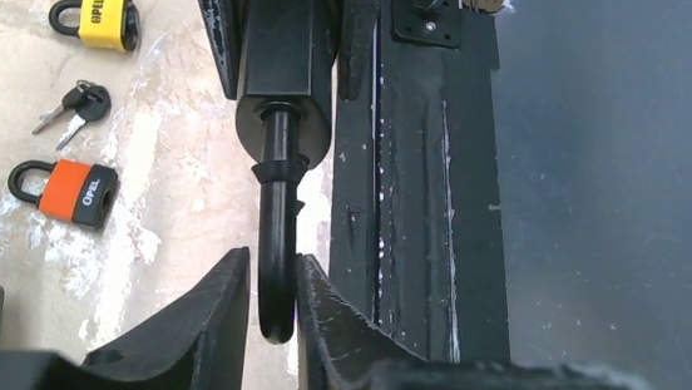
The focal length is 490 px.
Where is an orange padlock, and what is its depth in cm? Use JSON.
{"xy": [72, 188], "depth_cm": 34.4}
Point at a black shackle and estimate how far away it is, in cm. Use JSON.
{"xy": [278, 242], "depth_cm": 11.2}
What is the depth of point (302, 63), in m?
0.113
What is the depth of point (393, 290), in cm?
39.0
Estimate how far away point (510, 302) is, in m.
0.403
